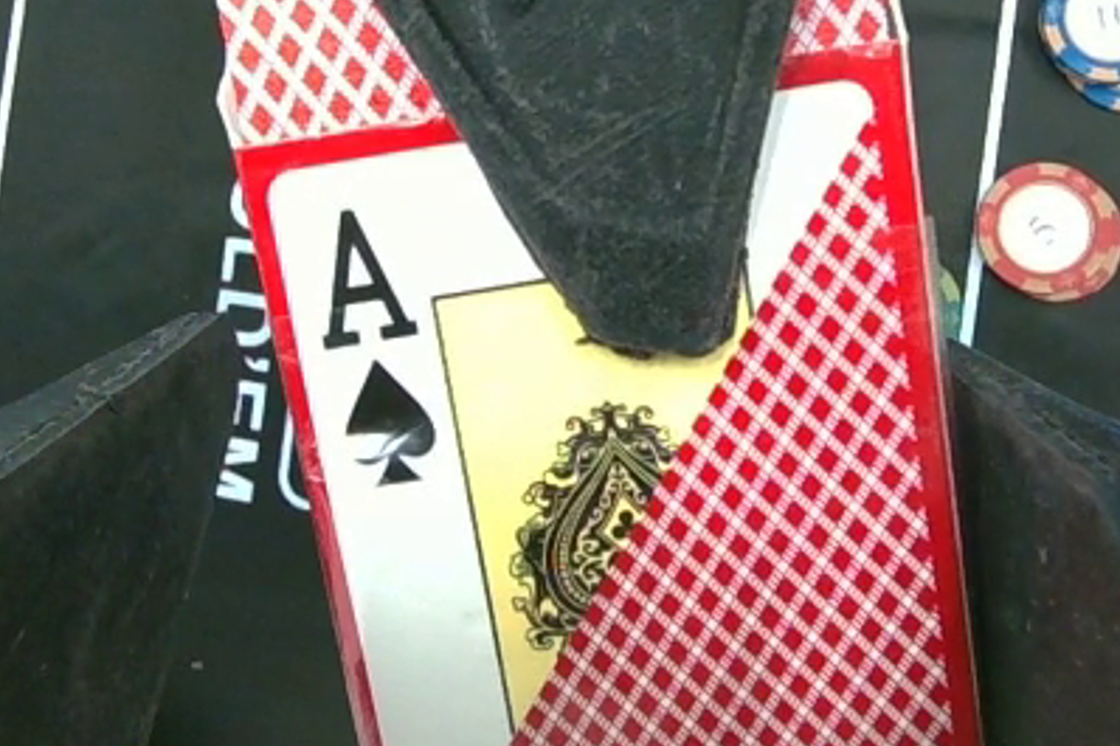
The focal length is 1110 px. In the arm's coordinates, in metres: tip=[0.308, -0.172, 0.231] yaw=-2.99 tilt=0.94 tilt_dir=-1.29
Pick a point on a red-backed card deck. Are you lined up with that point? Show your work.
Red-backed card deck: pixel (651, 603)
Going straight down, the gripper lands at: (556, 345)
Error right in the image ≈ 0.016 m
Error up in the image ≈ -0.024 m
Image right, in the arm's axes = (cos(yaw), sin(yaw)) = (cos(-2.99), sin(-2.99)) = (-0.989, -0.151)
Image up, in the arm's axes = (-sin(yaw), cos(yaw)) = (0.151, -0.989)
Move = error right * image right + error up * image up = 0.016 * (-0.989, -0.151) + (-0.024) * (0.151, -0.989) = (-0.019, 0.021) m
Target = tip + move = (0.308, -0.172) + (-0.019, 0.021) = (0.289, -0.151) m
Distance to move = sqrt((-0.019)^2 + 0.021^2) = 0.028 m
Lined up (within 0.02 m)? 0.028 >= 0.02, so no
